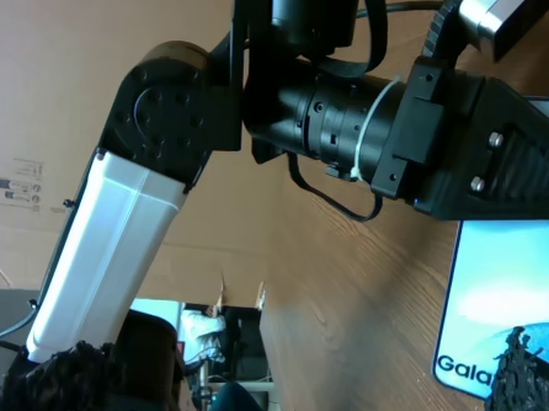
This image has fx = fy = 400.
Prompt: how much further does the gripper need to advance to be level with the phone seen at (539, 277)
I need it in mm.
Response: Something like 107mm.

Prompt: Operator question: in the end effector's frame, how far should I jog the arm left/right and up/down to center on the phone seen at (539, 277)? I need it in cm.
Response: You'd move 12.3cm to the right and 4.4cm down.

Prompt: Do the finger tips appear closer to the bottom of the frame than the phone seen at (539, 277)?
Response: Yes.

